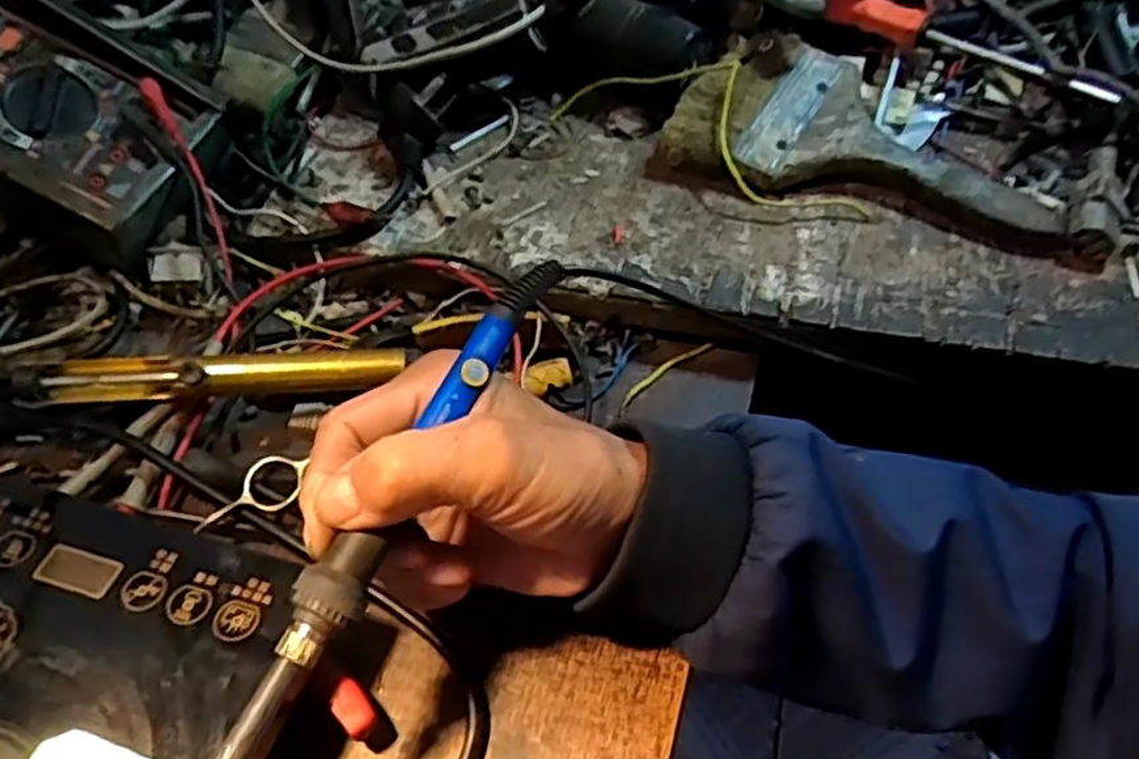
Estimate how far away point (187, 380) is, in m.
0.37
